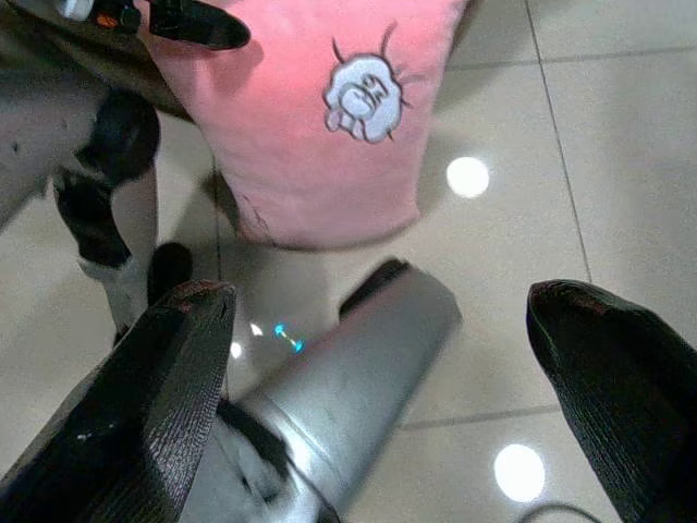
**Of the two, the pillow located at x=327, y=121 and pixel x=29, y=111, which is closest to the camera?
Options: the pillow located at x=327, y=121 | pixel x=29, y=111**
pixel x=29, y=111

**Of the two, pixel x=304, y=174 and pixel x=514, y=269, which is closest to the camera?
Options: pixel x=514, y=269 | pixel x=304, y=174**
pixel x=304, y=174

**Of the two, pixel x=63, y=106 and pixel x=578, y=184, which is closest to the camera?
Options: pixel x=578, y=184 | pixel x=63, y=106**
pixel x=63, y=106

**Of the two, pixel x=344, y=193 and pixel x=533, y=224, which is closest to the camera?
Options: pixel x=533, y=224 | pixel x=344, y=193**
pixel x=344, y=193

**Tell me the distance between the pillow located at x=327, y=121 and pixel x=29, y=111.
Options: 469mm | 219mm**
219mm

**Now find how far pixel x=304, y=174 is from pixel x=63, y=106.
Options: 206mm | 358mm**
206mm

